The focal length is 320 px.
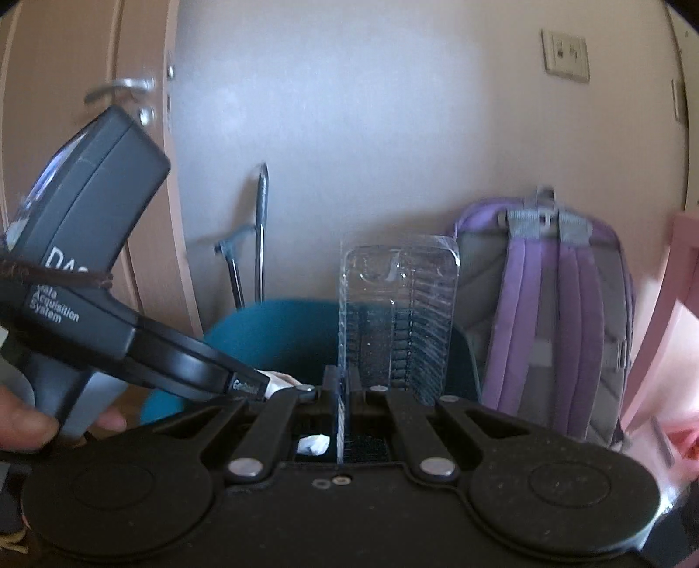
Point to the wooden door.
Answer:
(79,66)

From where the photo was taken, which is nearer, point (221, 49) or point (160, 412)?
point (160, 412)

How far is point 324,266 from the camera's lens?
1.961 feet

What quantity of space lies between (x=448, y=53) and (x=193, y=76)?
488mm

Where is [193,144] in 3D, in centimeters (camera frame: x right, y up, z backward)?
(-30.8, 31.1, -56.2)

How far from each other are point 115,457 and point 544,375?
457 millimetres

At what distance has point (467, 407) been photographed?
0.081 meters

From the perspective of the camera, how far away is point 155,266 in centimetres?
56.3

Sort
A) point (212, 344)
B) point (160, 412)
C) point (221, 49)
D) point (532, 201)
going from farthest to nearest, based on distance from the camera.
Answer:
1. point (221, 49)
2. point (532, 201)
3. point (212, 344)
4. point (160, 412)

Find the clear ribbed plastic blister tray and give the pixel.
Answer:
(396,315)

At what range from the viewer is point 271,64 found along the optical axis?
18.17 inches

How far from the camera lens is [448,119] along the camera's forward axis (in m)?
0.436

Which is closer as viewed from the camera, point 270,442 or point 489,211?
point 270,442

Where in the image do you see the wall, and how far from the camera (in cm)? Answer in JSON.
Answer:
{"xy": [371, 131], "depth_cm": 47.7}

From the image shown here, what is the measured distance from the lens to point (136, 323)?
9.7 cm

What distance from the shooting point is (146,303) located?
600 mm

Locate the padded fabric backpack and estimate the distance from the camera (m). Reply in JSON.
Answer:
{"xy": [555, 306], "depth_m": 0.371}

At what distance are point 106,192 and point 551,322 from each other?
1.544 feet

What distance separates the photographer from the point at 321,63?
17.48 inches

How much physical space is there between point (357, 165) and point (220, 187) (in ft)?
0.918

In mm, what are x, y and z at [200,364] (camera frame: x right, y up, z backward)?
(-53, -25, -109)
